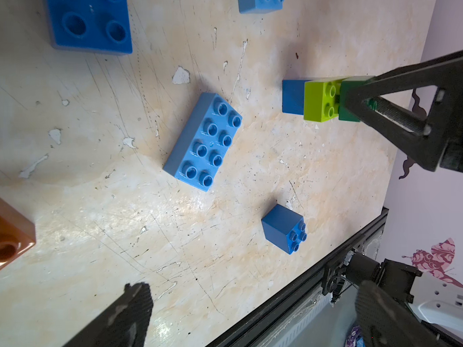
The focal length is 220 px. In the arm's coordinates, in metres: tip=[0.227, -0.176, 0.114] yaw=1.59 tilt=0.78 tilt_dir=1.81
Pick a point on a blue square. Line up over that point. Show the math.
Blue square: pixel (85, 4)
Where the gripper would land: (154, 209)
Error right in the image ≈ -0.025 m
Error up in the image ≈ 0.112 m
Image right, in the arm's axes = (cos(yaw), sin(yaw)) = (cos(1.59), sin(1.59)) = (-0.019, 1.000)
Image up, in the arm's axes = (-sin(yaw), cos(yaw)) = (-1.000, -0.019)
Move = error right · image right + error up · image up = -0.025 · (-0.019, 1.000) + 0.112 · (-1.000, -0.019) = (-0.112, -0.027) m
Target = tip + move = (0.227, -0.176) + (-0.112, -0.027) = (0.115, -0.203) m
Length of the move = √((-0.112)² + (-0.027)²) = 0.115 m
Already lined up (within 0.02 m)? 0.115 ≥ 0.02, so no
